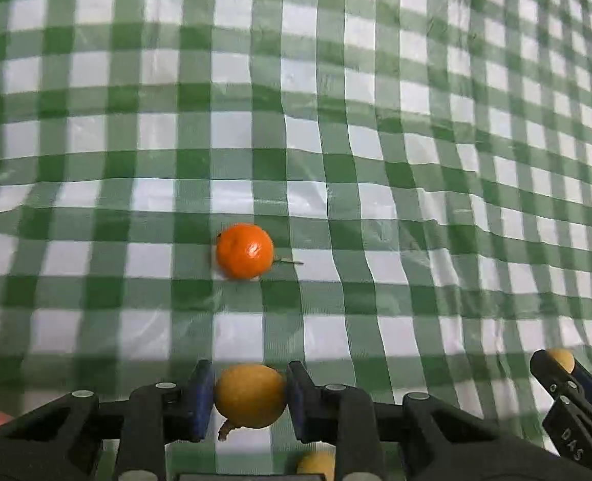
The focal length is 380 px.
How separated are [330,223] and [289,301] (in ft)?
0.26

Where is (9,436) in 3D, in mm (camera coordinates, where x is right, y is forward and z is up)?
(-62, 57, -42)

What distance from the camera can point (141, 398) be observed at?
84 millimetres

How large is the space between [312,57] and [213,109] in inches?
4.13

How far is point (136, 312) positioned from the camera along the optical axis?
225 millimetres

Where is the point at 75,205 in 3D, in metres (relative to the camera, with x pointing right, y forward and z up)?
(-0.166, 0.254, 0.030)

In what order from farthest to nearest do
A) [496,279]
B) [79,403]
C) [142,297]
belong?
1. [496,279]
2. [142,297]
3. [79,403]

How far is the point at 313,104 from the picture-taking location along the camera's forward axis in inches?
12.75

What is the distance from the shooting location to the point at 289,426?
8.30 inches

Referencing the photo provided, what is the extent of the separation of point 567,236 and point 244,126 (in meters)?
0.38

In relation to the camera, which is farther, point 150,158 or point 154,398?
point 150,158

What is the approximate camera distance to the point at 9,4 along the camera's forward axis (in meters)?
0.21

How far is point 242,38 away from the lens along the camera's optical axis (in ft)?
0.98

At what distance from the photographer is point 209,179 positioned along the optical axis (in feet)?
0.97

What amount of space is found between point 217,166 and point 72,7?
0.20 metres

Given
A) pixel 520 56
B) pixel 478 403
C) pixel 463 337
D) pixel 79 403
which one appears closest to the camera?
pixel 79 403

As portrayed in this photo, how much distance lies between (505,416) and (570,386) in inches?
3.95

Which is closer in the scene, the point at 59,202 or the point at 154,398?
the point at 154,398

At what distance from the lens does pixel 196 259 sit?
261 mm

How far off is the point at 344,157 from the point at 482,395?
0.752 ft

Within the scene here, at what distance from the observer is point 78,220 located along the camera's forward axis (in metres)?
0.25

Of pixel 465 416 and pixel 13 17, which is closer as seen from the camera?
pixel 465 416

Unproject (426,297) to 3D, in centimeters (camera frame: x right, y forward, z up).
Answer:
(10.9, 29.9, -4.5)
